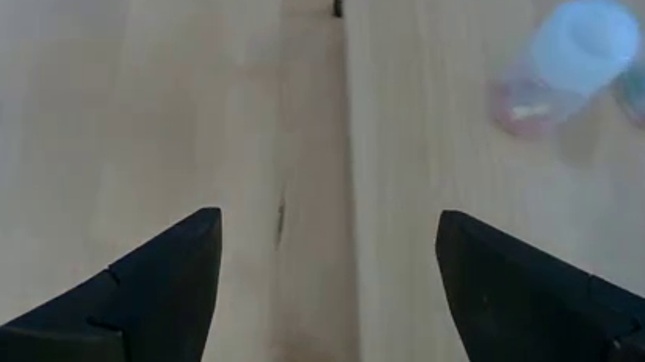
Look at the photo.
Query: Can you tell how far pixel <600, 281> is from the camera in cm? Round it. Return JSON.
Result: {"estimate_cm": 8}
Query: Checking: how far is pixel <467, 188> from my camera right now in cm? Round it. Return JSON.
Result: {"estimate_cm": 23}
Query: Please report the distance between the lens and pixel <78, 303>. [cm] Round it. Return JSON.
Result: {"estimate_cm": 7}
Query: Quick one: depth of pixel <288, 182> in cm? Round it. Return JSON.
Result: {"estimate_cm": 27}
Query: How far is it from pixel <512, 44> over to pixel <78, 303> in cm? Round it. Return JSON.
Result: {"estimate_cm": 24}
